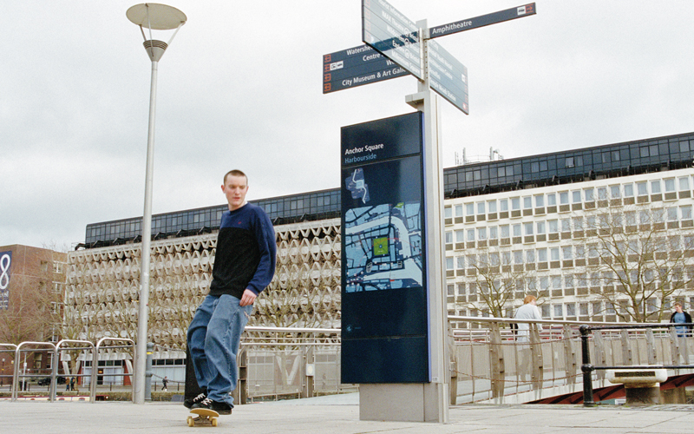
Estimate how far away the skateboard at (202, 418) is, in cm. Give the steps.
Edge pixels: (187, 417), (218, 417)
Real span ≈ 22.9 cm
Span in the image = 218 − 187 = 31 px
Focal length ≈ 780 px
Distance = focal length × real span / span in the image = 780 × 22.9 / 31 = 576.2 cm
